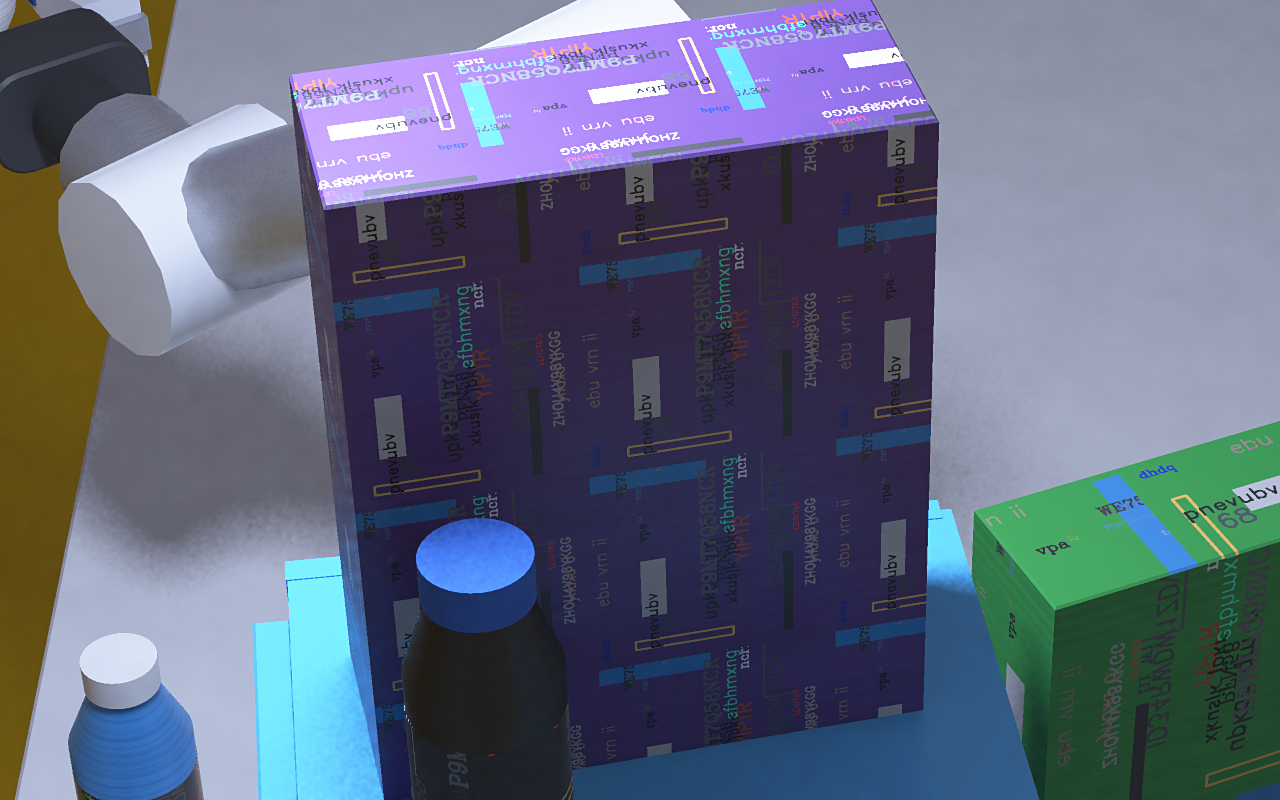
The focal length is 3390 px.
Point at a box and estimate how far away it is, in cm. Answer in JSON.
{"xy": [639, 361], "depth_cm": 88.7}
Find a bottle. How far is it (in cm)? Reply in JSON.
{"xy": [484, 672], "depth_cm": 85.9}
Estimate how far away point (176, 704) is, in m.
1.335
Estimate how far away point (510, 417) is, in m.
0.889
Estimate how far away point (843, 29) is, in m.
0.900
